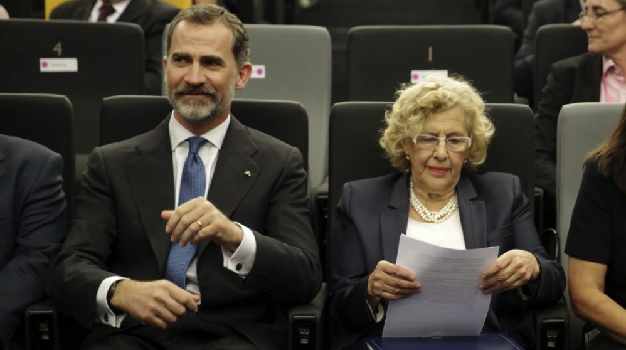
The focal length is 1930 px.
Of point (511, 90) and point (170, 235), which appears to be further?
point (511, 90)

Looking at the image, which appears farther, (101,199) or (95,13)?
(95,13)

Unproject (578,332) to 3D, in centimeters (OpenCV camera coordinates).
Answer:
(80, 47, 580)

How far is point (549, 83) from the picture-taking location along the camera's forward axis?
799cm

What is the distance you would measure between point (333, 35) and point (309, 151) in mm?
5190

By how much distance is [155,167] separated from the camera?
549 cm

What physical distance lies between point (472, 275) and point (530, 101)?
469 centimetres

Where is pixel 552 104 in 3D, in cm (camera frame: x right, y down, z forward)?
(98, -29, 790)

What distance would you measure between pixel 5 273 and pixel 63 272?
0.24 meters

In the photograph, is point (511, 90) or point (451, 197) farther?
point (511, 90)

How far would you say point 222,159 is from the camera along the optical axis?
550 cm

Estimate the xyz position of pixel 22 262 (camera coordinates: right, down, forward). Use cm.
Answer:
(-80, 24, 530)

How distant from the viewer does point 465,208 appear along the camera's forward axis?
5527 millimetres

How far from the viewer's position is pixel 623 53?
8.04m

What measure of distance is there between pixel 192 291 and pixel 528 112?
51.9 inches

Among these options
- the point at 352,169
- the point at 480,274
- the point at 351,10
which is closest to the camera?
the point at 480,274

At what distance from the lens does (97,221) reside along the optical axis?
5301mm

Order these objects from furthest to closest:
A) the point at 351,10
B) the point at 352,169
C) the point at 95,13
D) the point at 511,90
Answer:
the point at 351,10, the point at 95,13, the point at 511,90, the point at 352,169

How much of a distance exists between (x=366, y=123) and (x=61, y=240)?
109 centimetres

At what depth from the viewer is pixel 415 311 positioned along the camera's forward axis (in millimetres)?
5104

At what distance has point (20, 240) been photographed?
5.42 m

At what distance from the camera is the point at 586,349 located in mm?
5221

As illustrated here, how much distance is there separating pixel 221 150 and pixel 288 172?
0.20 metres
